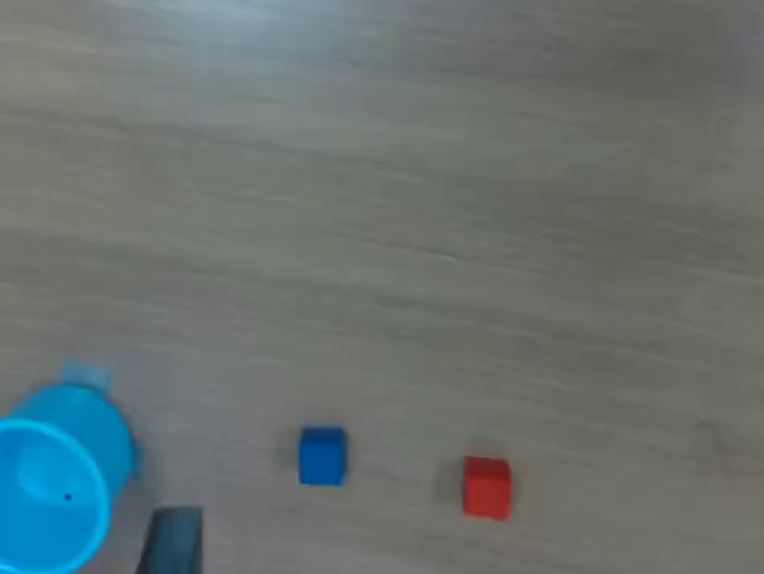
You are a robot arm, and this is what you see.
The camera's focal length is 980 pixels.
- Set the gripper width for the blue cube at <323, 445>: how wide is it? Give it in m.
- approximately 0.028 metres
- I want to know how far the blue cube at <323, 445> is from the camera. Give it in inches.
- approximately 23.1 inches
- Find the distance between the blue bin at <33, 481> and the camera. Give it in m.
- approximately 0.639 metres
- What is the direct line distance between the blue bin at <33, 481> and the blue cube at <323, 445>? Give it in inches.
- approximately 7.7 inches
